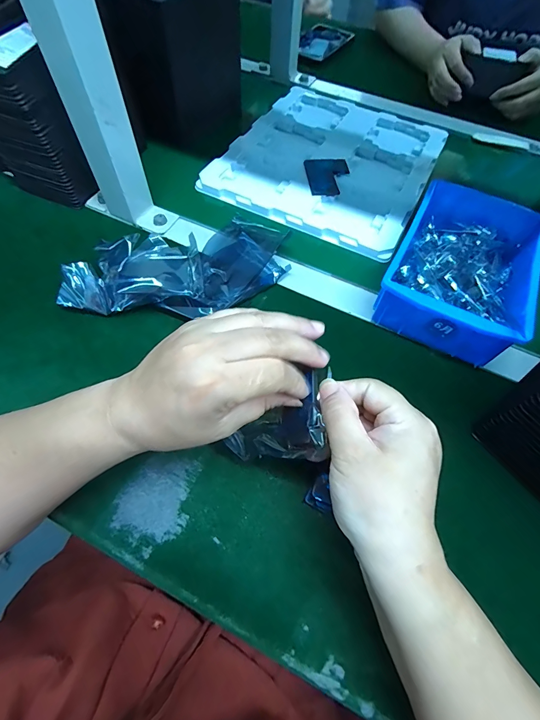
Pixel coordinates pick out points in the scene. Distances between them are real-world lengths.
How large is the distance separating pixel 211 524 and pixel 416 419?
0.573ft

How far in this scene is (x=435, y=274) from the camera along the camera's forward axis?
13.92 inches

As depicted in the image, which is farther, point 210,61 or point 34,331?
point 210,61

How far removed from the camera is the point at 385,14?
2.406ft

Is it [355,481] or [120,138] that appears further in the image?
[120,138]

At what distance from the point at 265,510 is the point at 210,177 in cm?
42.8

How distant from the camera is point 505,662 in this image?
0.532 ft

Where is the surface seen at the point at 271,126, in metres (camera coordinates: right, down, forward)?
(0.002, -0.372, 0.543)

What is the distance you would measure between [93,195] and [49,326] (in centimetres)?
19.9

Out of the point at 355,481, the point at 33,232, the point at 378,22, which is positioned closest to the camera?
the point at 355,481

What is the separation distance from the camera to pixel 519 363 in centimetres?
35.2

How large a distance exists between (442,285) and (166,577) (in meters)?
0.357

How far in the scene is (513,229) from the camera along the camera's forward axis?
394 millimetres

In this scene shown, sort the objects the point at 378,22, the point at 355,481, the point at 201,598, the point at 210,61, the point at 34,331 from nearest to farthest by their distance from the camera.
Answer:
the point at 355,481
the point at 201,598
the point at 34,331
the point at 210,61
the point at 378,22

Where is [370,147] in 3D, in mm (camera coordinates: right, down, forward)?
(157, -334, 535)

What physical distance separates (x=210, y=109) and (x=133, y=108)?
0.121m

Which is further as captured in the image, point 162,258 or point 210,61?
point 210,61

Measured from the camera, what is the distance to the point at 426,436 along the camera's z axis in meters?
0.184

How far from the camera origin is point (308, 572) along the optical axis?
250mm

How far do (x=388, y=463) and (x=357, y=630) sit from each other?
14.4 cm

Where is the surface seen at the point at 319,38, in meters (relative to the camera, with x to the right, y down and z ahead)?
(0.104, -0.675, 0.715)

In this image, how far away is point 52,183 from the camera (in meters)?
0.422

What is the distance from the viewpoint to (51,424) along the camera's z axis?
8.14 inches
